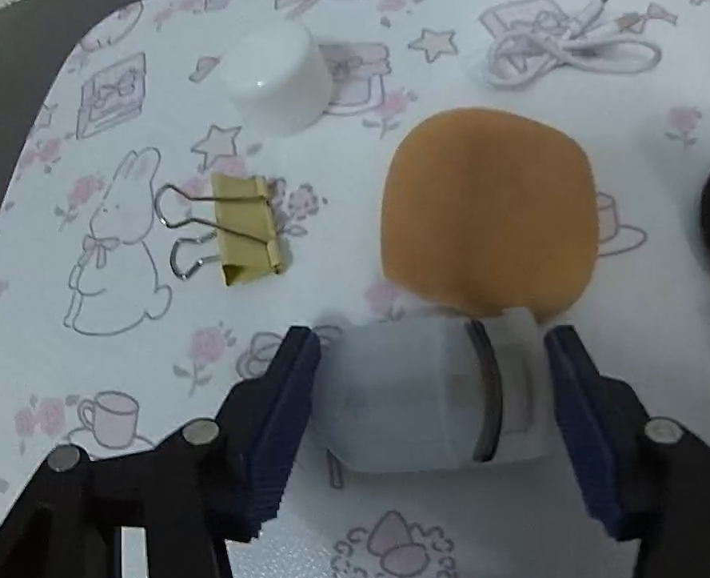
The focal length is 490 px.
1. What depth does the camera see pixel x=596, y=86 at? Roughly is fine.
15 cm
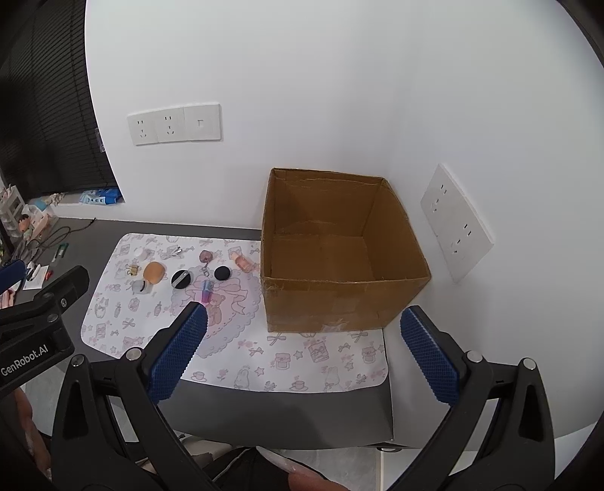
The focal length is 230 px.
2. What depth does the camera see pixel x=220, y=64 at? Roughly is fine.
37 cm
